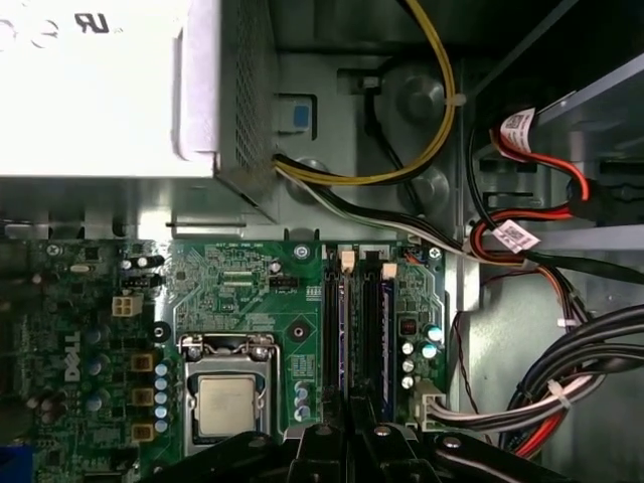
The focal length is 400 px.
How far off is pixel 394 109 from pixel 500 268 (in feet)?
0.37

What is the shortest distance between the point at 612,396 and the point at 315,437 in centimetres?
23.2

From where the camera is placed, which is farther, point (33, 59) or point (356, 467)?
point (356, 467)

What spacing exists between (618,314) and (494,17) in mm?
140

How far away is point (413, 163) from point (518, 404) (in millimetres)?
119

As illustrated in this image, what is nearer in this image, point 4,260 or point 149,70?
point 149,70

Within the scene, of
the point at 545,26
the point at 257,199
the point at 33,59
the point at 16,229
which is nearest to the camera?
the point at 33,59

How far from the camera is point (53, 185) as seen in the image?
0.09 m

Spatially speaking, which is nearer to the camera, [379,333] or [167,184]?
[167,184]

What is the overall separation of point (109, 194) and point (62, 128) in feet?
0.10

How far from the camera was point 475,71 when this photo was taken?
0.737ft

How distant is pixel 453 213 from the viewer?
22.8cm

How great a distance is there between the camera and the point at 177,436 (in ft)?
0.69

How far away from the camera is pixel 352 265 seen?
0.21m

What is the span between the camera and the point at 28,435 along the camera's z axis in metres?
0.21

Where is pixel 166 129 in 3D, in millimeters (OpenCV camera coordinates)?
(-29, -22, 74)

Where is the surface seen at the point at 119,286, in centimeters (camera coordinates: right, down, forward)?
(-10.9, 2.2, 21.3)

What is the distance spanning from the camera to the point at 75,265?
0.696 ft

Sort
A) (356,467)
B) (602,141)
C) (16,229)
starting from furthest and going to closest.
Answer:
(16,229) → (602,141) → (356,467)

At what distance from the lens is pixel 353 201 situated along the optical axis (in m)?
0.22

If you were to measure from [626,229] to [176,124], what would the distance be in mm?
118

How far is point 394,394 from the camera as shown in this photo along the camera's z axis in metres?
0.20

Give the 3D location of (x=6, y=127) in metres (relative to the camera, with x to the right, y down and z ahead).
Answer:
(-0.059, -0.022, 0.073)
